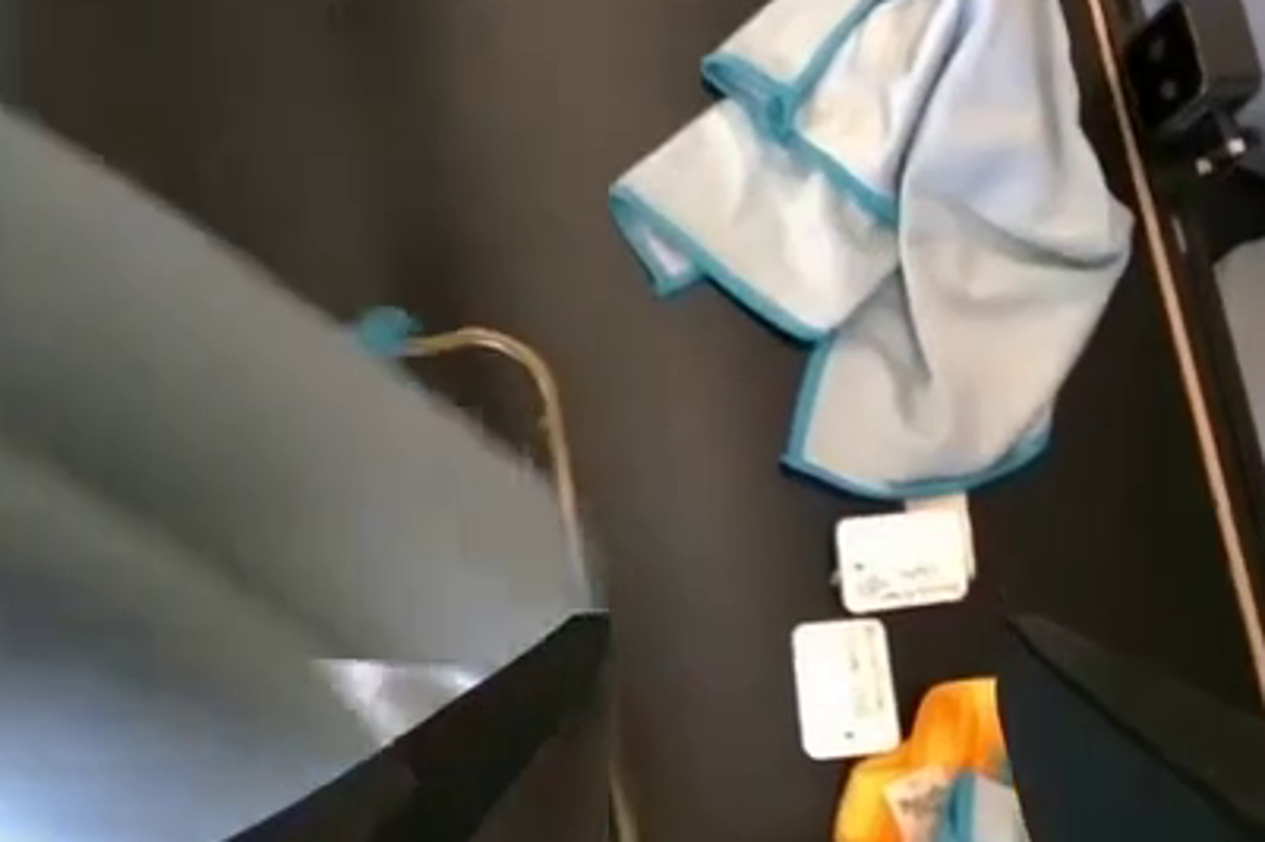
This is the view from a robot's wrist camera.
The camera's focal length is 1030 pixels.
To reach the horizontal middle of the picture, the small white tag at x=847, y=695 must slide left.
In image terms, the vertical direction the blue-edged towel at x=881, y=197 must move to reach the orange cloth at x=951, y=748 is down.
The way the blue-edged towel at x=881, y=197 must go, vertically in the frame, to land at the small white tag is down.
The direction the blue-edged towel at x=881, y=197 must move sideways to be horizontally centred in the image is left.
